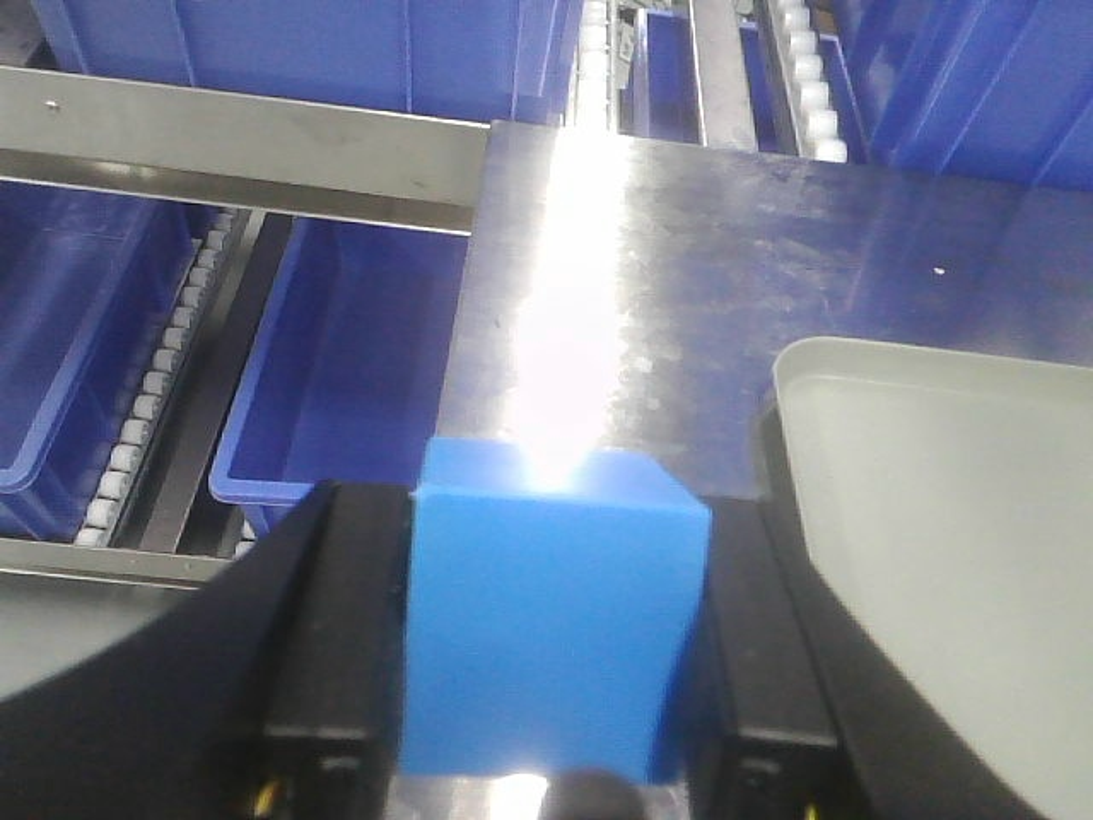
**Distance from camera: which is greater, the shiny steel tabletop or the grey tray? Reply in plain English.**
Checking the shiny steel tabletop against the grey tray, the farther from the camera turns out to be the shiny steel tabletop.

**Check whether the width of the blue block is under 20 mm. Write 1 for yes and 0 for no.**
0

